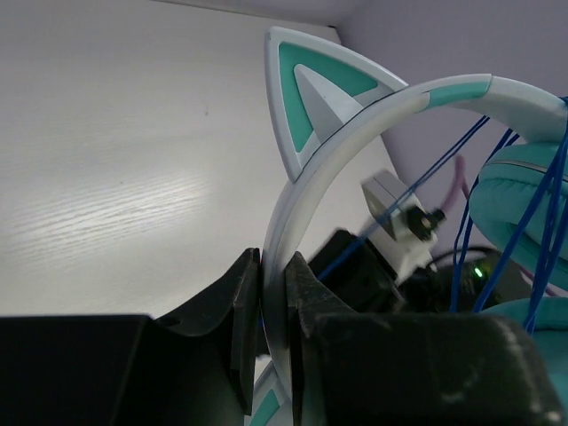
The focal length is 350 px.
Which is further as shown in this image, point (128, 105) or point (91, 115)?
point (128, 105)

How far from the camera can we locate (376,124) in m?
0.12

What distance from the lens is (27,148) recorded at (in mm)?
374

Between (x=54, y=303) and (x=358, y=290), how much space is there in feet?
1.01

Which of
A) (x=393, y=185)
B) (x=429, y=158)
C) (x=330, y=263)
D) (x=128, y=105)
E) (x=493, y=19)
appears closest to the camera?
(x=393, y=185)

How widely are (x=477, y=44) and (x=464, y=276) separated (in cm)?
57.7

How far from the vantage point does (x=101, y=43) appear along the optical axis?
1.512 feet

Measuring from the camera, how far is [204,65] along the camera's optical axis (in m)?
0.56

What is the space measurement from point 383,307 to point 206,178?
12.94 inches

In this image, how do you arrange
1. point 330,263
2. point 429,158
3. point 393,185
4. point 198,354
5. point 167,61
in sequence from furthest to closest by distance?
point 429,158 → point 167,61 → point 330,263 → point 393,185 → point 198,354

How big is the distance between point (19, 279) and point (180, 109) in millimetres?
298

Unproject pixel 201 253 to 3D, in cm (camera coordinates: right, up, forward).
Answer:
(-11.4, -4.8, 46.9)

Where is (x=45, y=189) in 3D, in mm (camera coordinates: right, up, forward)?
(-262, 31, 374)

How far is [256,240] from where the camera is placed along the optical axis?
52.9cm

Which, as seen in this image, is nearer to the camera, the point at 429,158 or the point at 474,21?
the point at 474,21

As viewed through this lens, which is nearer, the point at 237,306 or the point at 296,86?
the point at 237,306

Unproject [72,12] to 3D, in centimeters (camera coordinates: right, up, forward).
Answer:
(-27.9, 26.7, 44.7)

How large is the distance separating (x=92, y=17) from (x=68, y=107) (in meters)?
0.15

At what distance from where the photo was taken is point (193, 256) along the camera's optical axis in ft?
1.51

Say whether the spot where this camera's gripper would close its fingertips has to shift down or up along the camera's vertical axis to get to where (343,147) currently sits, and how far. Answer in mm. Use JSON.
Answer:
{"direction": "up", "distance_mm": 41}

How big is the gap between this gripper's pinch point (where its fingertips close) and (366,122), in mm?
67

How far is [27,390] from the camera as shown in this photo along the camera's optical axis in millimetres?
30

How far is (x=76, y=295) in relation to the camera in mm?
366

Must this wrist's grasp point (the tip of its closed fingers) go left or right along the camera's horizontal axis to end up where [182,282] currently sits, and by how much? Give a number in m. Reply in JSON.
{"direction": "left", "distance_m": 0.127}

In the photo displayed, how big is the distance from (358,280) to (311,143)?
0.554 feet

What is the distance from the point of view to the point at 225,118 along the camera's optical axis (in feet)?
1.83

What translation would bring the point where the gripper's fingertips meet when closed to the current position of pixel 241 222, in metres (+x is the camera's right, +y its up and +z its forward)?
(-0.061, 0.010, 0.371)
